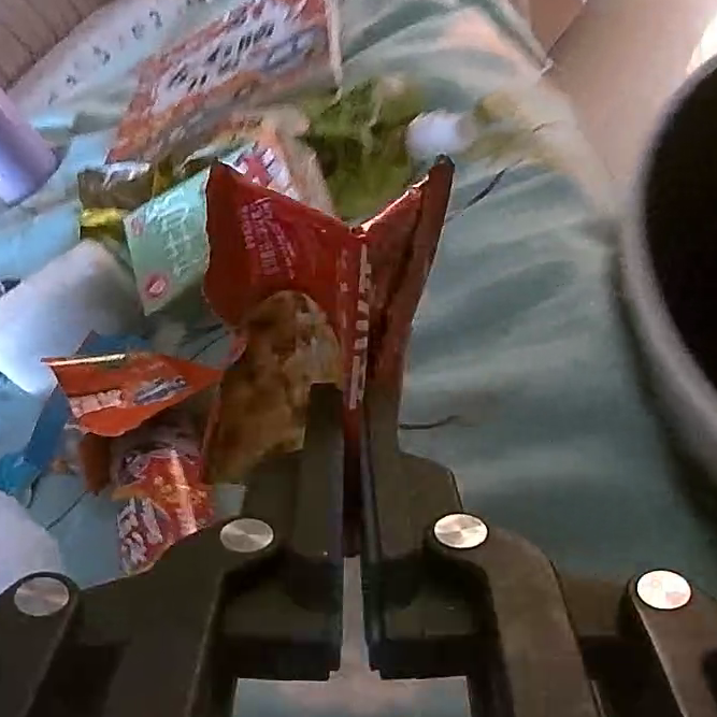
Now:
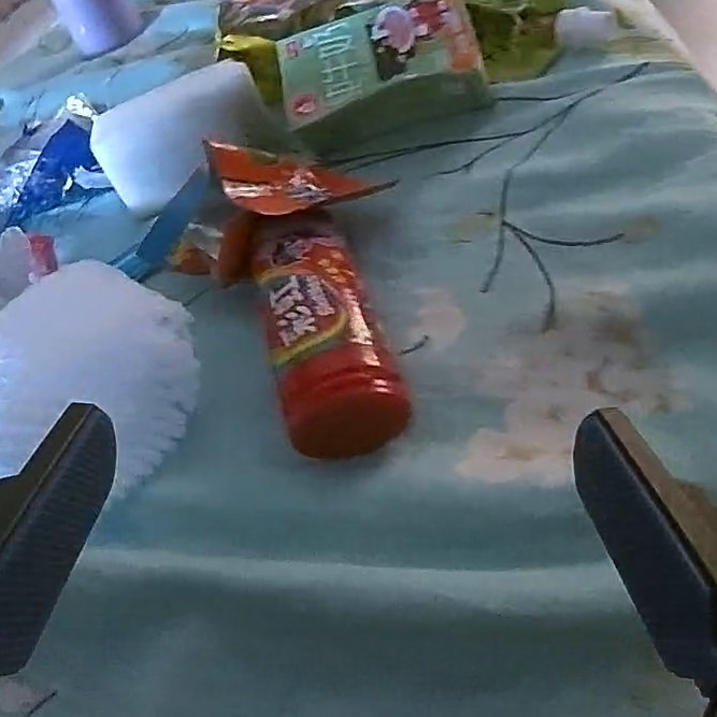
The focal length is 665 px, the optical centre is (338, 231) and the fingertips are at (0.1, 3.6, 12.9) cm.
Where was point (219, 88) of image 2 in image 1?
[78, 274]
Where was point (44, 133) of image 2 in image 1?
out of view
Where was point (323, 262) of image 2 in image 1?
[158, 481]
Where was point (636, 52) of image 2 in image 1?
[497, 155]
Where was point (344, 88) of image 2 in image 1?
[189, 262]
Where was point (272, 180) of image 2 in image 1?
[122, 383]
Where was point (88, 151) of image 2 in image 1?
out of view
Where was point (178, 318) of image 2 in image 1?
[43, 546]
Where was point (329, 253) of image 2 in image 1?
[165, 468]
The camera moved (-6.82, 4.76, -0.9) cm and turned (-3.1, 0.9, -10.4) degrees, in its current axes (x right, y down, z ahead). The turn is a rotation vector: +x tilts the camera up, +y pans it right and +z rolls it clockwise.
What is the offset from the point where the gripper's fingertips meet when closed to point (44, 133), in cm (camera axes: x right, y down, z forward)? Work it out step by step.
In image 1: out of view, so can't triangulate
Depth by eye ~ 32.6 cm
Right of the camera ~ -15.6 cm
Down from the camera ~ -5.2 cm
From the fingertips = (right, down, depth) - fingertips = (-15.6, -5.2, 32.6) - (0.1, 3.6, 12.9) = (-15.7, -8.8, 19.7) cm
Between the fingers? no
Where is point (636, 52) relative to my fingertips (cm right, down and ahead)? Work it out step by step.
In image 1: (497, 155)
Lens distortion: too large to triangulate
Depth by eye ~ 26.6 cm
Right of the camera ~ 13.2 cm
Down from the camera ~ -8.0 cm
From the fingertips = (right, down, depth) - fingertips = (13.2, -8.0, 26.6) - (0.1, 3.6, 12.9) = (13.1, -11.6, 13.7) cm
Between the fingers? no
